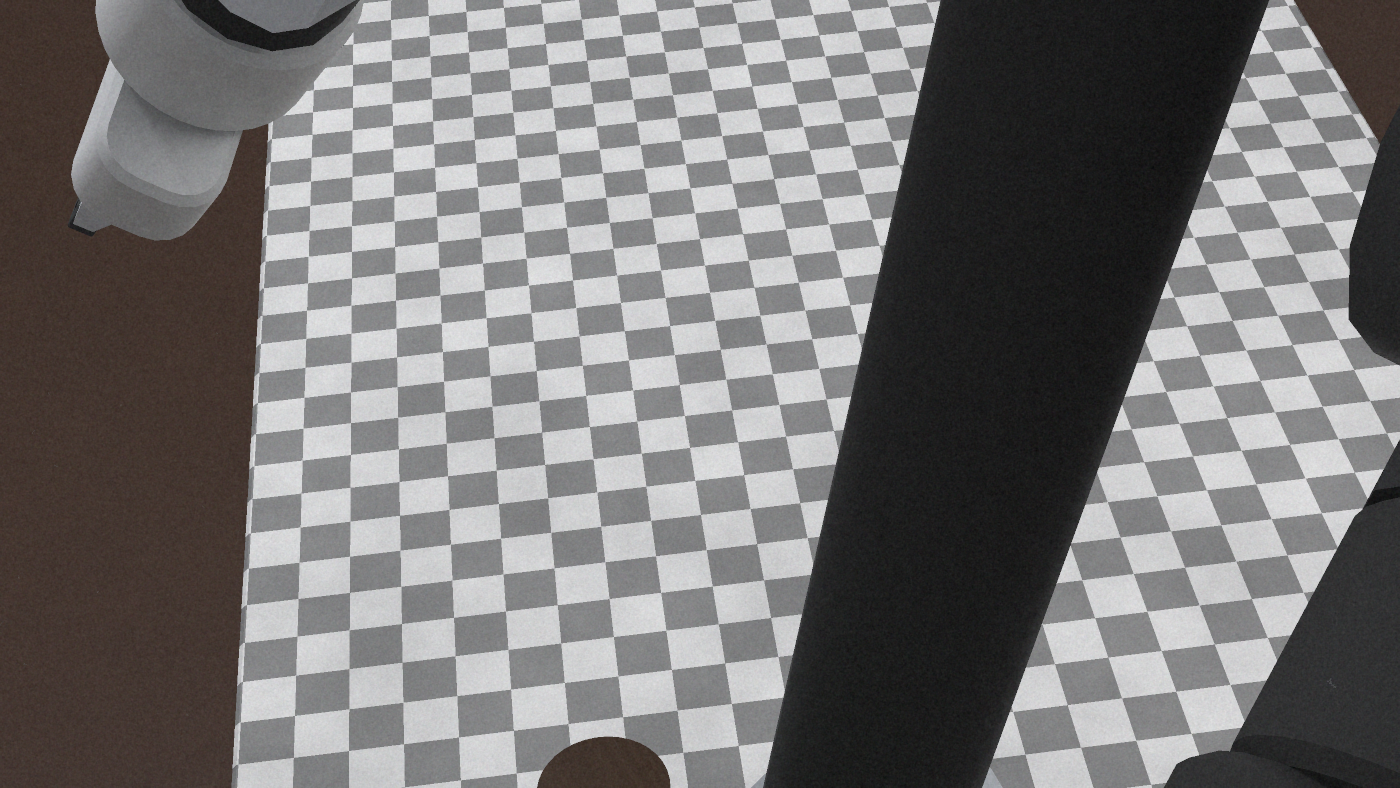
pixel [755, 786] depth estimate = 711mm
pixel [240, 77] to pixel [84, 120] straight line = 1981mm
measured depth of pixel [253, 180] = 2446mm
